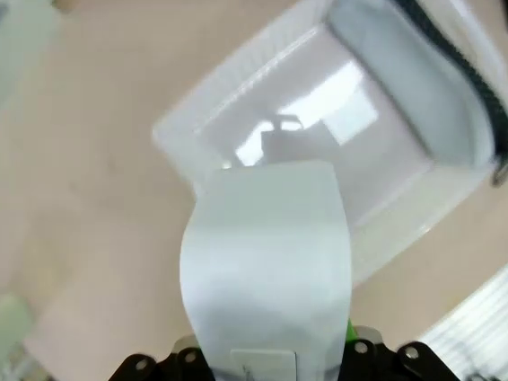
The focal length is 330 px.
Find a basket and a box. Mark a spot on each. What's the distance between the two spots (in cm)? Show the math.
Basket: pixel (234, 119), depth ≈ 31.9 cm
Box: pixel (267, 265), depth ≈ 7.9 cm
Difference across the image ≈ 11.1 cm
Depth difference = 31.9 − 7.9 = 24.0 cm
Straight-line distance = √(difference across the image² + depth difference²) = √(11.1² + 24.0²) = 26.4 cm
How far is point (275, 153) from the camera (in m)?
0.325
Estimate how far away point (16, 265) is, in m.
0.388
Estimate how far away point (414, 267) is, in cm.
35.0
